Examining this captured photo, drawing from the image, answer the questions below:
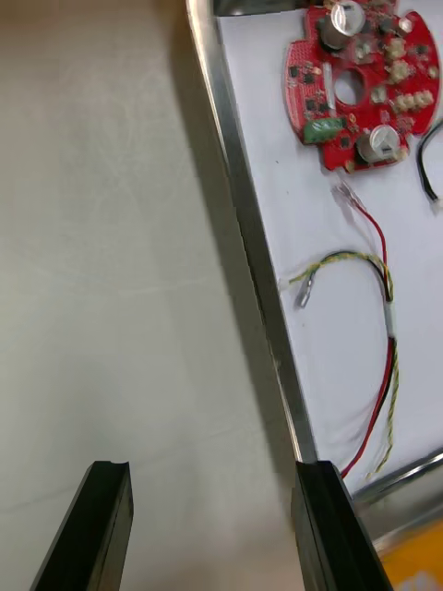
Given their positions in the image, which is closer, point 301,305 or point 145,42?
point 145,42

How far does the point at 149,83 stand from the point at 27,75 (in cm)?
5.6

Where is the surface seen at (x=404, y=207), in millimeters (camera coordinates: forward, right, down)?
(230, 121, -56)

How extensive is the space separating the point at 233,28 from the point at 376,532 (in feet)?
1.111

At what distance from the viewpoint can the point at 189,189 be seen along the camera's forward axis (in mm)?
193

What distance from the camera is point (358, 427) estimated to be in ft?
0.807

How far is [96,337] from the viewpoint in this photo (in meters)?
0.190

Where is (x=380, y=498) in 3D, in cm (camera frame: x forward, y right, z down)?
(26.0, 12.1, 14.7)

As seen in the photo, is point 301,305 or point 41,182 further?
point 301,305

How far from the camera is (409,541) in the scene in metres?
0.274

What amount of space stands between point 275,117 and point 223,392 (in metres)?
0.159

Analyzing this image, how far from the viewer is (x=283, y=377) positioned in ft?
0.668

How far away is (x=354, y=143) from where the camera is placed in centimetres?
21.2

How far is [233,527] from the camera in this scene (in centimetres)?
23.0

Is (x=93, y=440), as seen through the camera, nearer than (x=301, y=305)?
Yes

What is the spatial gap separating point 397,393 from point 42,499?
230 mm

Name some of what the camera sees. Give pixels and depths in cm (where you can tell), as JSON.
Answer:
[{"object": "round red circuit board", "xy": [365, 78], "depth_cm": 20.6}, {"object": "black cable", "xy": [422, 167]}]

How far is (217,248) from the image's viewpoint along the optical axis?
0.202 m
